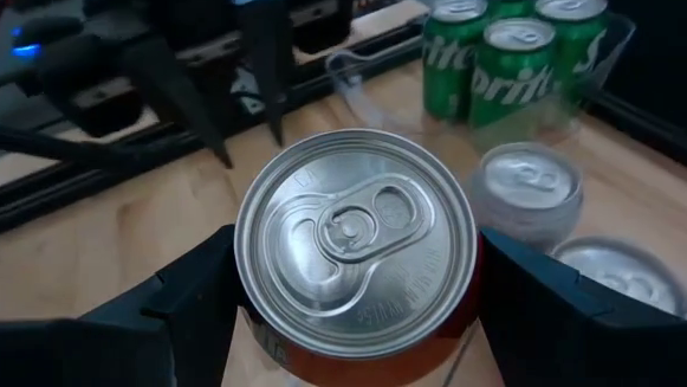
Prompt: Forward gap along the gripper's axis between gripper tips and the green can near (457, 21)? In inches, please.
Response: Estimated 12.2 inches.

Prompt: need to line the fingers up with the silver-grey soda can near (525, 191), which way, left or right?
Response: It's right for the silver-grey soda can near (525, 191).

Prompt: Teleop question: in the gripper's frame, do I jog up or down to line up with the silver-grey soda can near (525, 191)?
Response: You'd move down.

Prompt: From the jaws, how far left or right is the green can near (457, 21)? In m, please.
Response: That's 0.132 metres to the right.

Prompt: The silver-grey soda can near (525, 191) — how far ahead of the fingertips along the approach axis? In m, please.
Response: About 0.112 metres.

